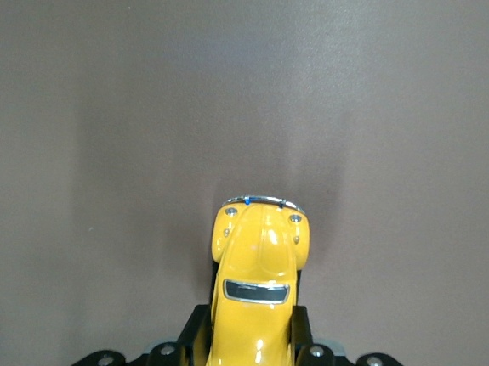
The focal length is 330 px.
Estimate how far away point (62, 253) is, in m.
0.166
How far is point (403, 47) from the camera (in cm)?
16.8
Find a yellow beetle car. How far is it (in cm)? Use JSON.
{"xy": [261, 233], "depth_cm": 14.0}
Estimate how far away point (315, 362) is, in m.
0.110
